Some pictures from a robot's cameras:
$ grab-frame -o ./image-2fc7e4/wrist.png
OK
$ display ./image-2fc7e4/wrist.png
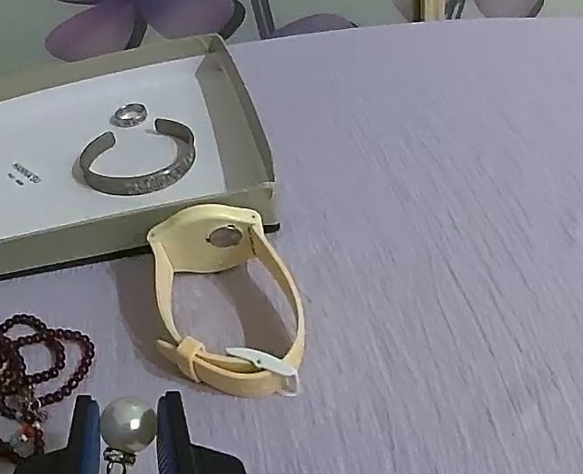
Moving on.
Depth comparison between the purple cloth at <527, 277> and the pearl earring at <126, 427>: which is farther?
the purple cloth

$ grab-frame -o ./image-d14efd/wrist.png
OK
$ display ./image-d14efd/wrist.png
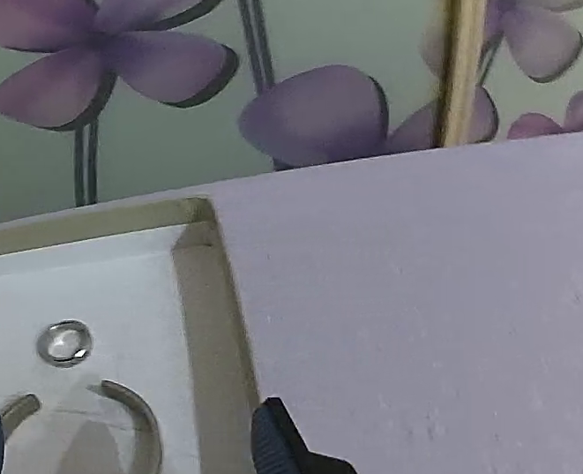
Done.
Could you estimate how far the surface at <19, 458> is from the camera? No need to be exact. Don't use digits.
seventeen centimetres

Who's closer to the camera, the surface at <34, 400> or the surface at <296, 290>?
the surface at <34, 400>

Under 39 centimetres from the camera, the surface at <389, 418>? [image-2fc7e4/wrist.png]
yep

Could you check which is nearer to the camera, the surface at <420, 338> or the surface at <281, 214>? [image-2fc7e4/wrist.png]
the surface at <420, 338>

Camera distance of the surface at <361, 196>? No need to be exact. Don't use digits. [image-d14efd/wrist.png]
twenty-eight centimetres

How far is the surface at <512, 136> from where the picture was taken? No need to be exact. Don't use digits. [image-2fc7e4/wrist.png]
thirty-two centimetres

